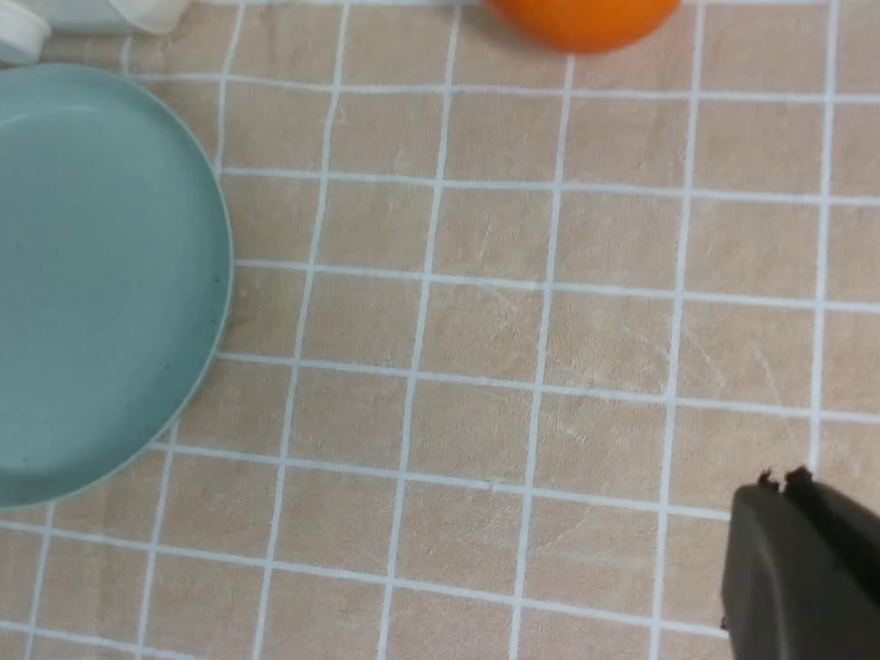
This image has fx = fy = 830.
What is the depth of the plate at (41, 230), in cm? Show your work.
Physical size ~ 18.4 cm
Edge pixels: (42, 66), (42, 501)
Apparent size = 501 - 66 = 435 px
Distance = focal length * physical size / apparent size = 830 * 18.4 / 435 = 35.1 cm
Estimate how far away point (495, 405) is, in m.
0.315
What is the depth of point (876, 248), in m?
0.297
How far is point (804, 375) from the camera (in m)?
0.295
